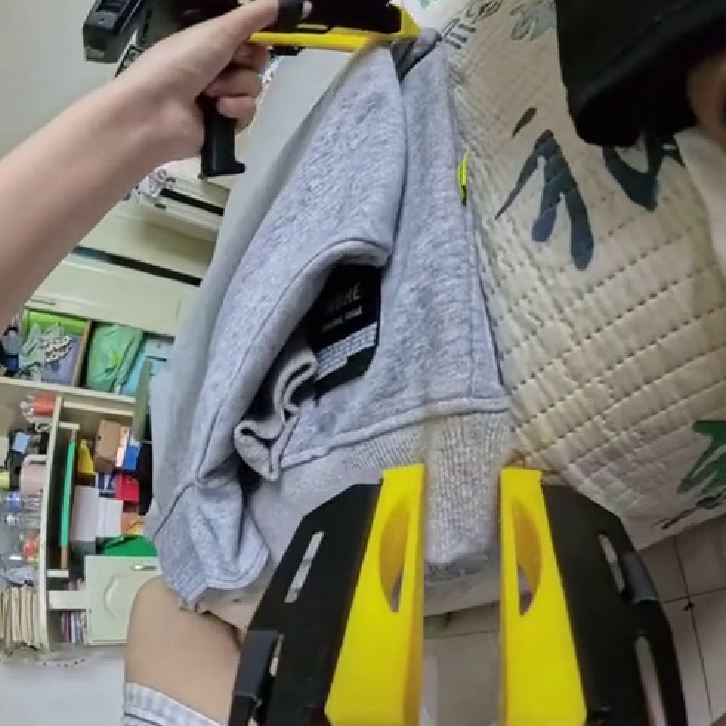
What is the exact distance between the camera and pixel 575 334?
13.7 centimetres

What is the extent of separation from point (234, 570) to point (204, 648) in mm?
315

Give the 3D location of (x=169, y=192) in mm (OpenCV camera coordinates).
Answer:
(-974, -875, 1962)

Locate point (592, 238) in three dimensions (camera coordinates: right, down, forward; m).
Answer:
(0.078, -0.049, 0.133)

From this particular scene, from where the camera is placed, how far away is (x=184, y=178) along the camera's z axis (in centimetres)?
190.9

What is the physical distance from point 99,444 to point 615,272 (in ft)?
7.81

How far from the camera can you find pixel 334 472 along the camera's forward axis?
0.692ft

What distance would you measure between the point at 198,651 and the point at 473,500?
0.50 meters

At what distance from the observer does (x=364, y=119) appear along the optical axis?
0.957 ft

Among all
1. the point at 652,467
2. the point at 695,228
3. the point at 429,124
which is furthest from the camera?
the point at 429,124

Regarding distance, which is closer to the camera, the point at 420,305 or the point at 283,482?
the point at 420,305

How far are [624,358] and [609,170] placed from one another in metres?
0.07

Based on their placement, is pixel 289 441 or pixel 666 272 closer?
pixel 666 272

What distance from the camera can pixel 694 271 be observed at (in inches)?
4.16

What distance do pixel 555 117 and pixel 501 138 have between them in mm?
32

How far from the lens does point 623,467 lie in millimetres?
150

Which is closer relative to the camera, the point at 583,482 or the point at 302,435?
the point at 583,482

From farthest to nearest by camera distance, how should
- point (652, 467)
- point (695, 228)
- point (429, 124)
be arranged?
point (429, 124)
point (652, 467)
point (695, 228)

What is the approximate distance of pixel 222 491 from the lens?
269 millimetres

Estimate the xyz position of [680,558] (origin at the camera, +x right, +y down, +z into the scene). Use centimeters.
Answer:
(43.6, 25.0, 41.1)

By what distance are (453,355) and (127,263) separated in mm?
2755

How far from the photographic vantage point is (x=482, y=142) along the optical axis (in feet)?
0.65

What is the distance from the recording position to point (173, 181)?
190.8 cm
